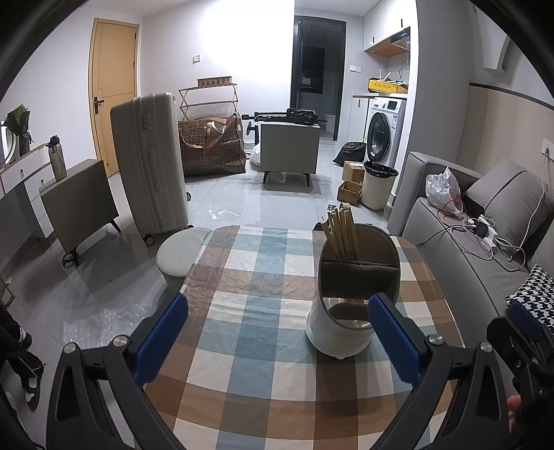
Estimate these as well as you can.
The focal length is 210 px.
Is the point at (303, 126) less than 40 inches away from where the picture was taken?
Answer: No
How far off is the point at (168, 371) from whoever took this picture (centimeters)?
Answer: 25.3 centimeters.
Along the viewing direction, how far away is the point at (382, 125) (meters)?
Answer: About 1.490 meters.
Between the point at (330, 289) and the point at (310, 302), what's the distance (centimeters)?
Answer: Estimated: 12.0 centimeters.
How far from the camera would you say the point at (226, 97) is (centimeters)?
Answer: Around 206.6 centimeters.
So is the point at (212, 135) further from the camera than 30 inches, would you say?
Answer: Yes
